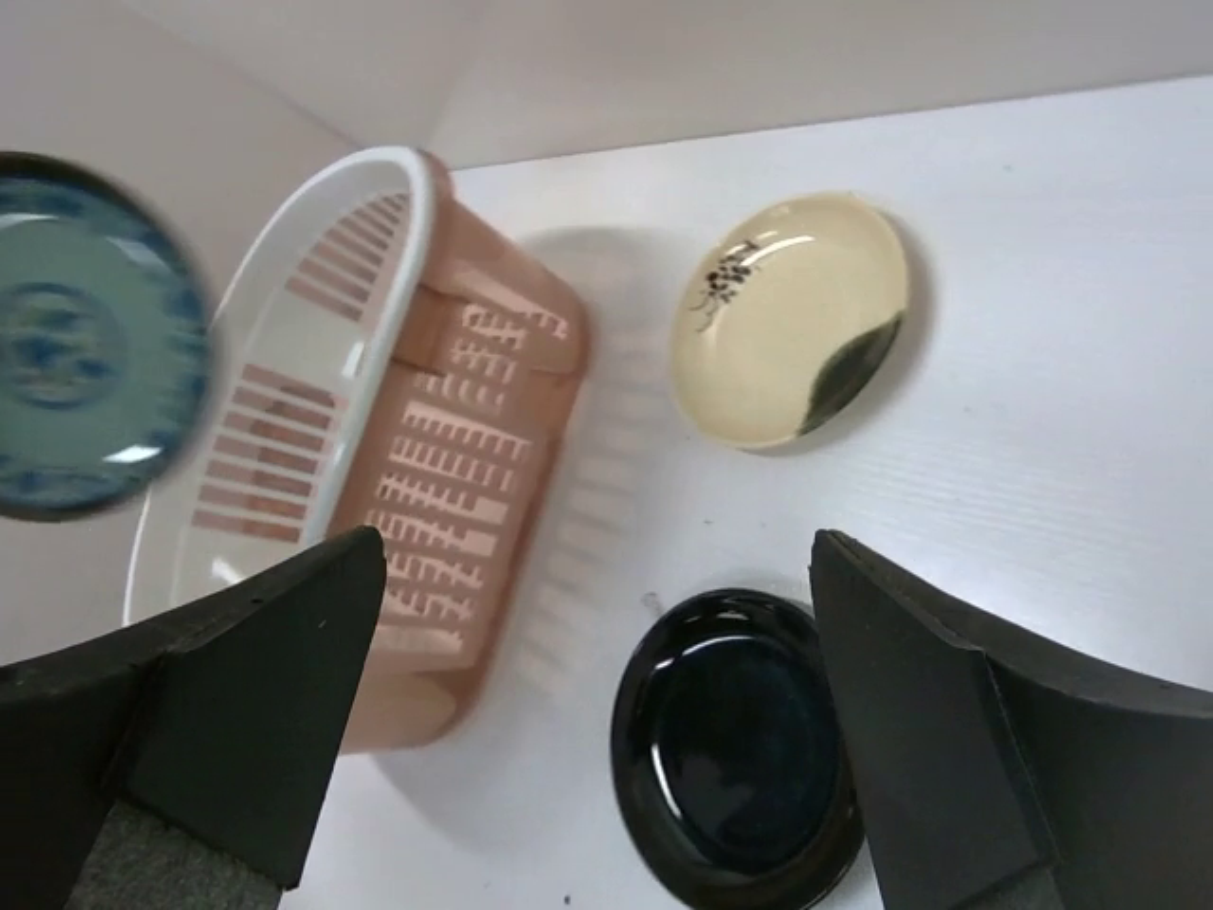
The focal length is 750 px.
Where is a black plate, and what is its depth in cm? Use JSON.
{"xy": [734, 791], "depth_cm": 35.5}
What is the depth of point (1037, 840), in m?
0.067
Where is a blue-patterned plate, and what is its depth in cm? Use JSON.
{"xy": [103, 311], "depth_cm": 30.5}
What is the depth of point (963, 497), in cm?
33.1
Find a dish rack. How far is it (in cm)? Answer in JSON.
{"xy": [398, 383], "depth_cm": 40.6}
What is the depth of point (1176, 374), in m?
0.288
